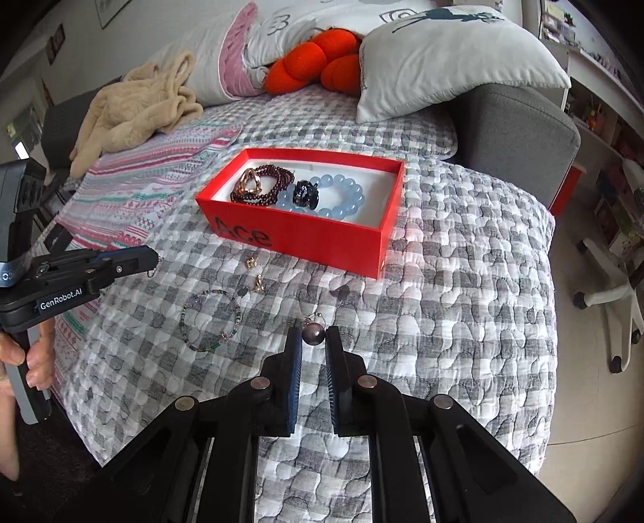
how far away is the surface at (337,372) from the camera in this shot
Measured from the camera, the surface at (337,372) is 3 inches away.

Judging by depth only, is the surface at (135,124) nearer to the viewer than the surface at (432,163)?
nope

What's farther from the viewpoint: the surface at (275,284) or the surface at (471,361)?
Between the surface at (275,284) and the surface at (471,361), the greater distance from the camera belongs to the surface at (275,284).

What is the depth value of the surface at (191,79)?
The z-distance from the camera to the surface at (191,79) is 25 inches.

Give the 3D distance separating the surface at (432,163) and the surface at (275,284).
The surface at (275,284) lies at a distance from the surface at (432,163) of about 11 inches.

